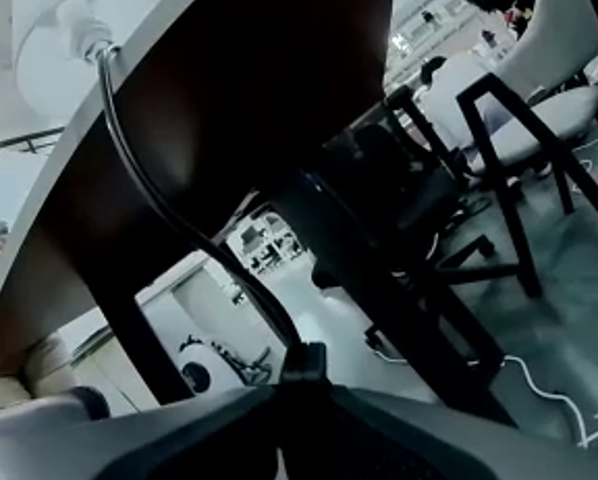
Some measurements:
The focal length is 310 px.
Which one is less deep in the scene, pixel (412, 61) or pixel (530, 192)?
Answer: Pixel (530, 192).
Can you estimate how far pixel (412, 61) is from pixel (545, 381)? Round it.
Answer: 3.0 m.
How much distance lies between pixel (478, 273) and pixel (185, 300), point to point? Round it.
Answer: 1.6 m.
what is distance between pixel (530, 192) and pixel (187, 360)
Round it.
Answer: 2.0 m.
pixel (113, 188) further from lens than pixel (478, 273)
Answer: No.
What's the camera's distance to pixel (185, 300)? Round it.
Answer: 1.9 m.
